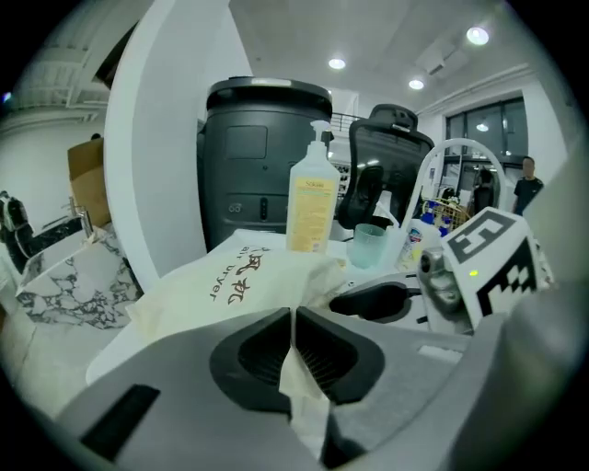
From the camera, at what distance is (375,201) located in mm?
735

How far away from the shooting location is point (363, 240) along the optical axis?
302 mm

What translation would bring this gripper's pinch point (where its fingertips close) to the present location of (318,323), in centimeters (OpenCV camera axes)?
(0.7, 0.1, -3.2)

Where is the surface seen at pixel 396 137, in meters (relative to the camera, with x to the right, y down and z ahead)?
(0.546, -0.538, 0.556)

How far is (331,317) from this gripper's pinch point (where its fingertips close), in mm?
31

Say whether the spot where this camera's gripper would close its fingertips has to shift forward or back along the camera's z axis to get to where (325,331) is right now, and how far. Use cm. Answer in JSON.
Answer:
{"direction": "back", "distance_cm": 4.0}

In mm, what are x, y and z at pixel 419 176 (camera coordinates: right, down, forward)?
(275, -135, 233)

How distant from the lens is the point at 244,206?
51.9 centimetres

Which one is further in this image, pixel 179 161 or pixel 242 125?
pixel 242 125

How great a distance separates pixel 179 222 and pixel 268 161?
0.37 metres

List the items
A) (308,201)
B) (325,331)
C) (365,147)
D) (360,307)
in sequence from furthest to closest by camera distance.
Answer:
1. (365,147)
2. (308,201)
3. (360,307)
4. (325,331)

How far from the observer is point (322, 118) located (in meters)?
0.45

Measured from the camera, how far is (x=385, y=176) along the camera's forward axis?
2.301ft

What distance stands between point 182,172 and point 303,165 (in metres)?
0.40

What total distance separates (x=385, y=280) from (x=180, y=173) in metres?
0.57

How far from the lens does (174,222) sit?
0.36m

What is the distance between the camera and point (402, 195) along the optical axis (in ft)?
2.35

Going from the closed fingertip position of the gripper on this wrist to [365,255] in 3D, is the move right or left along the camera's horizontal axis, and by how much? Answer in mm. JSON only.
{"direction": "right", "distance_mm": 166}

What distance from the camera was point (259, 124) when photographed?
40.9 cm

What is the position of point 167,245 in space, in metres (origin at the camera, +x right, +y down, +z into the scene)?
(-0.387, 0.025, 0.339)

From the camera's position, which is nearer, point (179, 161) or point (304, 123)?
point (179, 161)

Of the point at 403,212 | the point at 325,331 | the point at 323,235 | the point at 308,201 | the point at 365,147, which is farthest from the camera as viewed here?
the point at 403,212

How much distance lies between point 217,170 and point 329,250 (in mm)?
493

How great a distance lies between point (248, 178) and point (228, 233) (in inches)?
9.35

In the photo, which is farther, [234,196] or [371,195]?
[371,195]

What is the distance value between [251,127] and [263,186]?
0.22 meters

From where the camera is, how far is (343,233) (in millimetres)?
1058
